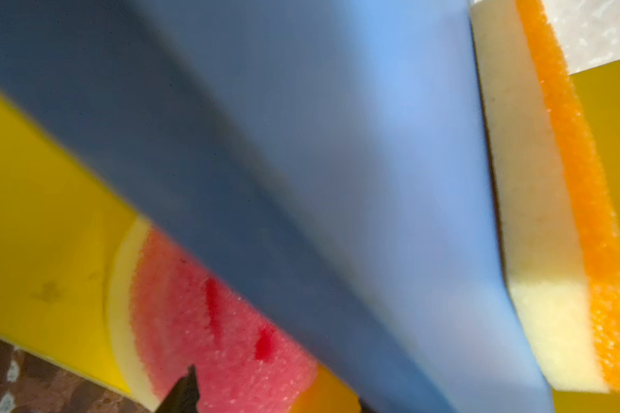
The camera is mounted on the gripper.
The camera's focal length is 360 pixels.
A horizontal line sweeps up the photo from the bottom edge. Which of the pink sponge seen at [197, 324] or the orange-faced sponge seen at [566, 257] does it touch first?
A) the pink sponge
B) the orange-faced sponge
A
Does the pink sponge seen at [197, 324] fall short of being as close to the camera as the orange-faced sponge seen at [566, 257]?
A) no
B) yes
B
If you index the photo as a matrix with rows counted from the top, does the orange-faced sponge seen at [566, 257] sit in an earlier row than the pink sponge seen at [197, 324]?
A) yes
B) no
A
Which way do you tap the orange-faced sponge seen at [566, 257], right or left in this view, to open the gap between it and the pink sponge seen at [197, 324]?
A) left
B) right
B
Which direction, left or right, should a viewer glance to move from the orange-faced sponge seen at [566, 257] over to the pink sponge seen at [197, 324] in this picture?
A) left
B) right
A
